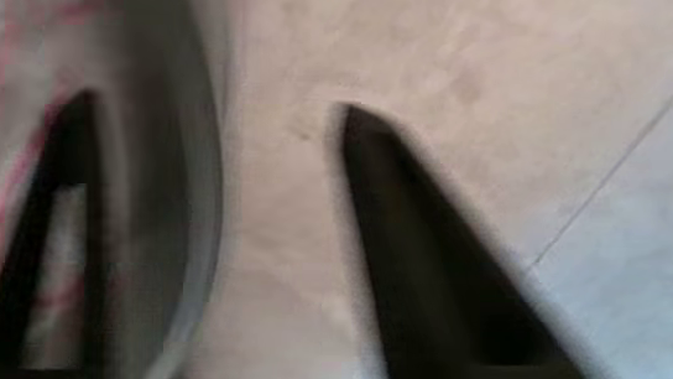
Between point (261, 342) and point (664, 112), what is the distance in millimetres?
334

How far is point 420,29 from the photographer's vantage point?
436 millimetres

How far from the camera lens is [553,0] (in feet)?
1.419

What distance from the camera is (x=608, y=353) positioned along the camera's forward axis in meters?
0.693

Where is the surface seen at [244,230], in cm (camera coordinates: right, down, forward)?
(-6.4, 2.8, 54.7)

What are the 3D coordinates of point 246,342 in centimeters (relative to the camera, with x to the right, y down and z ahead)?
(-7.4, 12.3, 65.1)

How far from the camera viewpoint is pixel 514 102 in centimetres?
48.4

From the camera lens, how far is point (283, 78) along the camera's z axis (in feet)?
1.477

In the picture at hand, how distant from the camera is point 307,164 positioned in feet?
1.654

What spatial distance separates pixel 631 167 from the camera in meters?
0.533

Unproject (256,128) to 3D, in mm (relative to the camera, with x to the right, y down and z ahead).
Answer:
(-49, -37, 478)

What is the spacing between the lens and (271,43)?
1.414ft

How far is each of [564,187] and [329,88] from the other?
6.87 inches

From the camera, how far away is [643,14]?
17.56 inches

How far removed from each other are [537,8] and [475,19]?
0.100 feet
